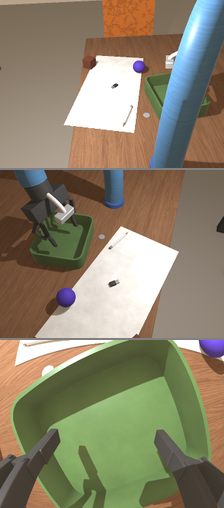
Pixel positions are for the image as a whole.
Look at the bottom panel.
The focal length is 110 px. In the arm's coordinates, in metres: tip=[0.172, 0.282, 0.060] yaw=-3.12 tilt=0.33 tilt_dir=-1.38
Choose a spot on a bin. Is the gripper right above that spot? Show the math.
Bin: pixel (113, 424)
Where the gripper would land: (109, 430)
Error right in the image ≈ 0.006 m
Error up in the image ≈ 0.008 m
Image right, in the arm's axes = (cos(yaw), sin(yaw)) = (cos(-3.12), sin(-3.12)) = (-1.000, -0.022)
Image up, in the arm's axes = (-sin(yaw), cos(yaw)) = (0.022, -1.000)
Move = error right × image right + error up × image up = 0.006 × (-1.000, -0.022) + 0.008 × (0.022, -1.000) = (-0.006, -0.008) m
Goal = tip + move = (0.172, 0.282) + (-0.006, -0.008) = (0.166, 0.274) m
Distance to move = √((-0.006)² + (-0.008)²) = 0.010 m
Lined up (within 0.02 m)? 0.010 < 0.02, so yes
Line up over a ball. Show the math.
Ball: pixel (208, 345)
Where the gripper would land: (109, 430)
Error right in the image ≈ 0.155 m
Error up in the image ≈ 0.135 m
Image right, in the arm's axes = (cos(yaw), sin(yaw)) = (cos(-3.12), sin(-3.12)) = (-1.000, -0.022)
Image up, in the arm's axes = (-sin(yaw), cos(yaw)) = (0.022, -1.000)
Move = error right × image right + error up × image up = 0.155 × (-1.000, -0.022) + 0.135 × (0.022, -1.000) = (-0.152, -0.138) m
Goal = tip + move = (0.172, 0.282) + (-0.152, -0.138) = (0.020, 0.144) m
Distance to move = √((-0.152)² + (-0.138)²) = 0.205 m
Lined up before the move (within 0.02 m)? 0.205 ≥ 0.02, so no
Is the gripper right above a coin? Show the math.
Coin: pixel (47, 370)
Where the gripper would land: (109, 430)
Error right in the image ≈ -0.098 m
Error up in the image ≈ 0.092 m
Image right, in the arm's axes = (cos(yaw), sin(yaw)) = (cos(-3.12), sin(-3.12)) = (-1.000, -0.022)
Image up, in the arm's axes = (-sin(yaw), cos(yaw)) = (0.022, -1.000)
Move = error right × image right + error up × image up = -0.098 × (-1.000, -0.022) + 0.092 × (0.022, -1.000) = (0.100, -0.090) m
Goal = tip + move = (0.172, 0.282) + (0.100, -0.090) = (0.272, 0.192) m
Distance to move = √(0.100² + (-0.090)²) = 0.135 m
Lined up (within 0.02 m)? 0.135 ≥ 0.02, so no
